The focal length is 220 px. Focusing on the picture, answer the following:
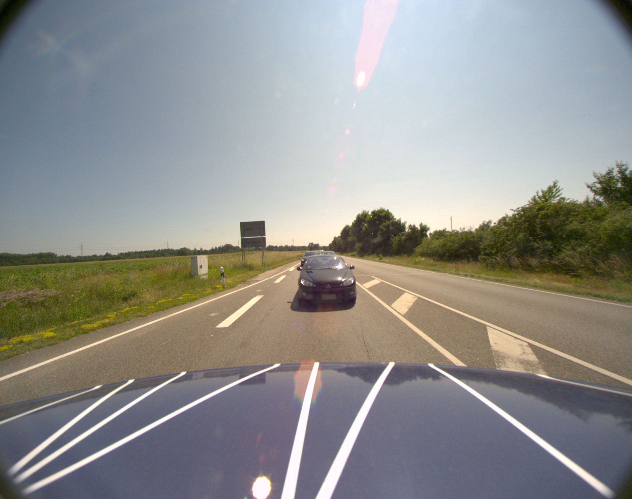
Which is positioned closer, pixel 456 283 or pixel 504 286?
pixel 504 286

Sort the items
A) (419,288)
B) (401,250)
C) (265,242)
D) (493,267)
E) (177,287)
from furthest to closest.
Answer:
(401,250), (265,242), (493,267), (177,287), (419,288)

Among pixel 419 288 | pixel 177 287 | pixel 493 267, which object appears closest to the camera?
pixel 419 288

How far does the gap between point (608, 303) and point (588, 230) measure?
26.6 ft

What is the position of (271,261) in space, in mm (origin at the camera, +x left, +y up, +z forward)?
(6065, -1256, 29572)

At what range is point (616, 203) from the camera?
12592 mm

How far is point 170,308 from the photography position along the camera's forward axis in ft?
22.5

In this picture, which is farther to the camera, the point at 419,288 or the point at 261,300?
the point at 419,288

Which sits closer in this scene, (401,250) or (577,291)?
(577,291)

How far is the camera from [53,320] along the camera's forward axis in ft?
19.5

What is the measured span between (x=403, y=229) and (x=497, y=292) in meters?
32.9

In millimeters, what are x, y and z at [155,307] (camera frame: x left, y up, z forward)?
(5175, -1776, 7084)

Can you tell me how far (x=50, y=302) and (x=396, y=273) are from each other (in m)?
15.7

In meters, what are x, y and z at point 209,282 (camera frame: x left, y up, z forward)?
(5.80, -1.62, 11.90)

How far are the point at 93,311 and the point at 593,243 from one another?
2018 cm

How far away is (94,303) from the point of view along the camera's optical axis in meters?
7.01

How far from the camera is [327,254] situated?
14.8 metres

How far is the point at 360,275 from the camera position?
13692 mm

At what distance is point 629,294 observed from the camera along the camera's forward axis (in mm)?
6933

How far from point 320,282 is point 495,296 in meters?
5.88

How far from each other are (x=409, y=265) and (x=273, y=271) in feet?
40.2

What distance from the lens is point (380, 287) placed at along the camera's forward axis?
9505mm

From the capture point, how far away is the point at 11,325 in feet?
17.6
